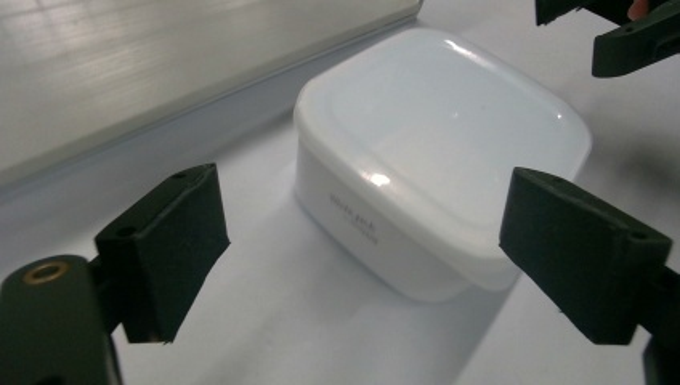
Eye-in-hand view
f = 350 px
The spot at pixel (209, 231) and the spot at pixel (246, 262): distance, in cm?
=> about 7.8 centimetres
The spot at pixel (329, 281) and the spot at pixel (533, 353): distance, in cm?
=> about 10.4 centimetres
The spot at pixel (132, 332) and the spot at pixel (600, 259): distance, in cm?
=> about 9.9 centimetres
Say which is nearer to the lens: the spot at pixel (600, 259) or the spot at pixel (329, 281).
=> the spot at pixel (600, 259)
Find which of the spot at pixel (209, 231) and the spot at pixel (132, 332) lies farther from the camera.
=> the spot at pixel (209, 231)
